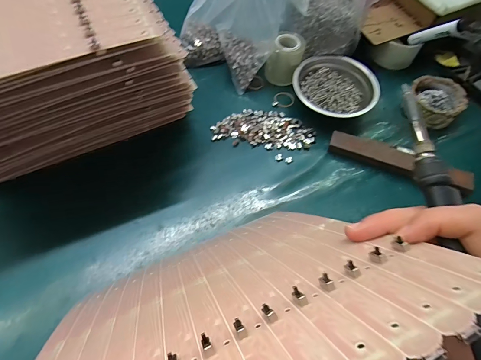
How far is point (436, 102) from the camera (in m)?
0.47
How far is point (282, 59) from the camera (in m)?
0.47
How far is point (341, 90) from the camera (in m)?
0.47
